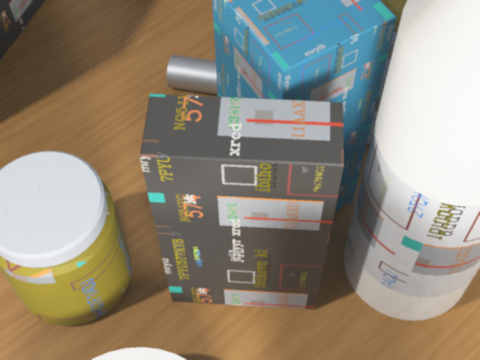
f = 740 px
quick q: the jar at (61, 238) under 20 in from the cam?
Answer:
yes
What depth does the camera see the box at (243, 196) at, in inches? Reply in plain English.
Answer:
Somewhere near 15.1 in.
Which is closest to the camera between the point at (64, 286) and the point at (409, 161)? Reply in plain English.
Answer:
The point at (409, 161) is nearer the lens.
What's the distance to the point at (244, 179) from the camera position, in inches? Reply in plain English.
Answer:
Its depth is about 14.5 in.
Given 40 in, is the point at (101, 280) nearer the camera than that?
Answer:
yes
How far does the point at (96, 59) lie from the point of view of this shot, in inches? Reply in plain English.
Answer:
I'd say 24.7 in.
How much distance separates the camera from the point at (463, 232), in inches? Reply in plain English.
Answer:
About 15.5 in.
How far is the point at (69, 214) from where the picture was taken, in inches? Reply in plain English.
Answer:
Close to 16.9 in.
